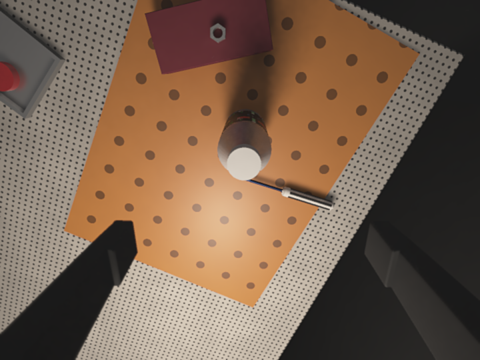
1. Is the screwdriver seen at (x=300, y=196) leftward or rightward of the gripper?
The screwdriver seen at (x=300, y=196)? right.
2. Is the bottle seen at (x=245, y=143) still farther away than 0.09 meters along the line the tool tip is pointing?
Yep.
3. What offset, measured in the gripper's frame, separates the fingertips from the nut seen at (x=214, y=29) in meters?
You'd move 0.033 meters to the left, 0.098 meters up and 0.251 meters forward.
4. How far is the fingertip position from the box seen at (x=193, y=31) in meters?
I'd put it at 0.282 meters.
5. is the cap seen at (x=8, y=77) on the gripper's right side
Nope.
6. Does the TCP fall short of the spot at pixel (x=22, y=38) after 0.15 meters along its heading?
Yep.
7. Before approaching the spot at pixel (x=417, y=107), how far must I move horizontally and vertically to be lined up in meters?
Shift 0.227 meters to the right and 0.010 meters up.
